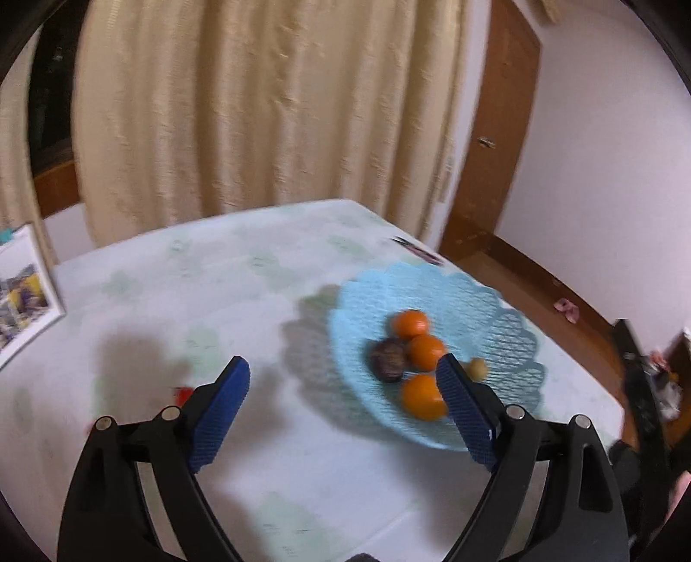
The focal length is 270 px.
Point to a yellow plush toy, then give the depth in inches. No yellow plush toy in view, so I can't say.
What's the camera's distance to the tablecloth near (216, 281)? About 12.3 inches.
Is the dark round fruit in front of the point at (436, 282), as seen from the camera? Yes.
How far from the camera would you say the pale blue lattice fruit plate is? Close to 11.0 inches.
